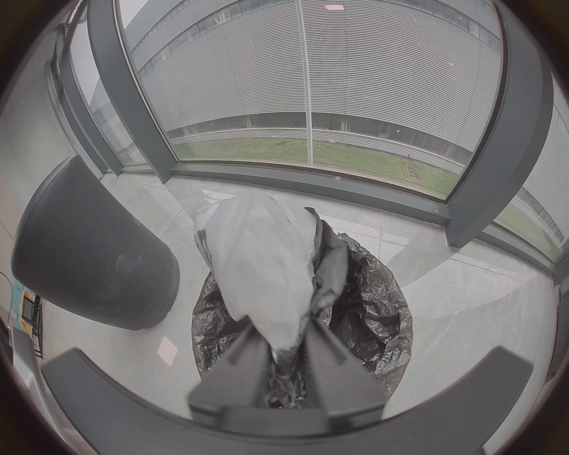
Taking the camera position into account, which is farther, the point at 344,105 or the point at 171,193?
the point at 171,193

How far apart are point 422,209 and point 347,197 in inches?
10.58

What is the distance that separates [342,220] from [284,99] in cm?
43.3

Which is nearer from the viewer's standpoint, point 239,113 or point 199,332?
point 199,332

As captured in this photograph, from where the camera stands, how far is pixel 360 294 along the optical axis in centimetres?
15.3

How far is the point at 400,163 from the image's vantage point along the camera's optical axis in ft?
1.336

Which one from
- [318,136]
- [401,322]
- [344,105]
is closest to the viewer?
[401,322]

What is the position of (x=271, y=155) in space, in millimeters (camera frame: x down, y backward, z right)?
(-299, -598, -56)

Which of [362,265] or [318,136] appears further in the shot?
[318,136]

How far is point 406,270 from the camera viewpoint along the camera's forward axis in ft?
1.176

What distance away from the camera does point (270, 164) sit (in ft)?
2.060

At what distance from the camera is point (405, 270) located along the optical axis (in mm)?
358

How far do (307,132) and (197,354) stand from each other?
1.960 ft

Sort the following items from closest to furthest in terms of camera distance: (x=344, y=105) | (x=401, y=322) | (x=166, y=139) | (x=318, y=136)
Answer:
(x=401, y=322) < (x=344, y=105) < (x=318, y=136) < (x=166, y=139)

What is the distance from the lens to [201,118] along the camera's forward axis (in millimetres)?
544

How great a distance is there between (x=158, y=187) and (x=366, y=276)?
3.802 ft

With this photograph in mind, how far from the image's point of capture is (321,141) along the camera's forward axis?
473 mm

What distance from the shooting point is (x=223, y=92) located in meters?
0.427

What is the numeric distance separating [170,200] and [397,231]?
1.009m

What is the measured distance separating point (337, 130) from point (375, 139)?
12.4cm

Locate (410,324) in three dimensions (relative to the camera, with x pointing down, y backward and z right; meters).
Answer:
(0.095, -0.110, 0.124)

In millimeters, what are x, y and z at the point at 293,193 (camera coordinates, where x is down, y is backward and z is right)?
(-132, -579, 35)

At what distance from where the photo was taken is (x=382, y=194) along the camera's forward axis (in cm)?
46.4
